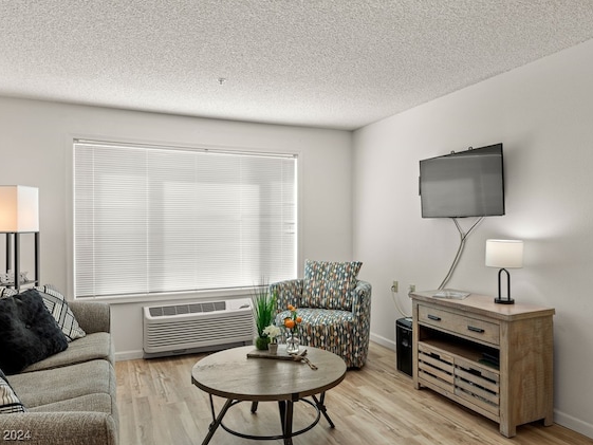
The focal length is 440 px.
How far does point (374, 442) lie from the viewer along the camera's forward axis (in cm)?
262

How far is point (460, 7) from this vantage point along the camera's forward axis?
2310mm

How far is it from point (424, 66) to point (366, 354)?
8.23 feet

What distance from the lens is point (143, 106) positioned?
4255mm

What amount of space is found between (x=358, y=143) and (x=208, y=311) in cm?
258

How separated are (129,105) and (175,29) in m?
1.85

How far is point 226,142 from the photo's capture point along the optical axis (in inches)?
189

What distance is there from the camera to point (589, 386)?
106 inches

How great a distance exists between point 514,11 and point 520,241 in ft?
4.80

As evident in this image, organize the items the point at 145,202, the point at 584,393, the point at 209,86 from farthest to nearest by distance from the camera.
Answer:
1. the point at 145,202
2. the point at 209,86
3. the point at 584,393

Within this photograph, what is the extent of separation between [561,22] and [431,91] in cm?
135

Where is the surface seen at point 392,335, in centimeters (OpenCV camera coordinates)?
(102, 119, 462)

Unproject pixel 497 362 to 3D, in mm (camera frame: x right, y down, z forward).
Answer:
(1305, 907, 2824)

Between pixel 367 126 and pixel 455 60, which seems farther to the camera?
pixel 367 126

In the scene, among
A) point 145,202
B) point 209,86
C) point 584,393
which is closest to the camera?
point 584,393

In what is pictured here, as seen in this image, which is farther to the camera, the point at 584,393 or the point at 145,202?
the point at 145,202

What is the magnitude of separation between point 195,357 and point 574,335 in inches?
130

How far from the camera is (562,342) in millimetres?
2865

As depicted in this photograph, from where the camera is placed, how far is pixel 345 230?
5.38 metres

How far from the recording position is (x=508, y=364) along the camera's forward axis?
105 inches

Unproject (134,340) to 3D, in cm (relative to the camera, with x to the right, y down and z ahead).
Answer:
(-160, 117, 441)

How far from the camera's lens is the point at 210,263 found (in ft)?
15.7

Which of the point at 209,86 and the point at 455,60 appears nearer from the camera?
the point at 455,60
